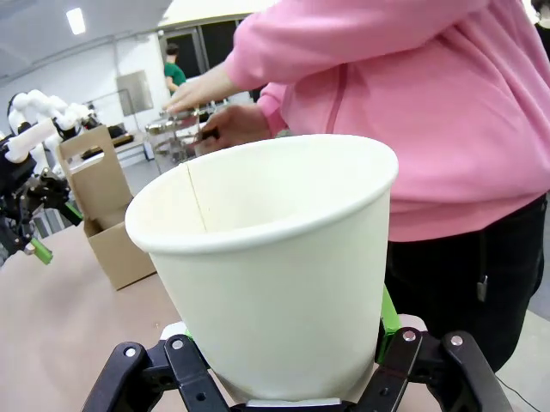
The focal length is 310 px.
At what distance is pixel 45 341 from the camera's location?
325 mm

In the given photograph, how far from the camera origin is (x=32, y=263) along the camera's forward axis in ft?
1.812

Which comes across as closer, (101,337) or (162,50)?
(101,337)

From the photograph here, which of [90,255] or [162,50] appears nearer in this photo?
[90,255]

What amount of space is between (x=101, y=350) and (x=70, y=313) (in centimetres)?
12.1

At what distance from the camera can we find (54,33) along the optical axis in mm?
3308

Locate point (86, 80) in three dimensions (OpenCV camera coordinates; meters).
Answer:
(-3.618, -2.551, 4.867)

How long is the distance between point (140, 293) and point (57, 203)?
0.191 m

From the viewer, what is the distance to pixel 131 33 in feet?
16.430

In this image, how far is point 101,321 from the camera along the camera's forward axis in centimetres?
35.6

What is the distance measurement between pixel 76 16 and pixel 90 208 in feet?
14.041

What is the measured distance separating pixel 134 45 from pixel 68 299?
20.762ft

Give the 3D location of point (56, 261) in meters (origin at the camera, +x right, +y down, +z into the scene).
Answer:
(-0.460, 0.102, 0.541)

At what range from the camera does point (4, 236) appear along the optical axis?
29.1 centimetres

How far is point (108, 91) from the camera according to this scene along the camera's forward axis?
515.8 centimetres

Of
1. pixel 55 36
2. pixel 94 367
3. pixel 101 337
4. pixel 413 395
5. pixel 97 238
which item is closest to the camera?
pixel 413 395

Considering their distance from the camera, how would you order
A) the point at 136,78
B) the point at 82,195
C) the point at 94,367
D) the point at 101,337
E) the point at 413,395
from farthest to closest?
1. the point at 136,78
2. the point at 82,195
3. the point at 101,337
4. the point at 94,367
5. the point at 413,395

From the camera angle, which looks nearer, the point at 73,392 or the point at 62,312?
the point at 73,392

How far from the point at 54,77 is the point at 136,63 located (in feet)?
5.571

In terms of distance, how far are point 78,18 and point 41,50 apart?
1.515 meters

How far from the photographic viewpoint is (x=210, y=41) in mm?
5766

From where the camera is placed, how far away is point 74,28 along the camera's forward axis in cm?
337.0

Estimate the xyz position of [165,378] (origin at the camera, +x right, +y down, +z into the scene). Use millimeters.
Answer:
(-40, 61, 100)
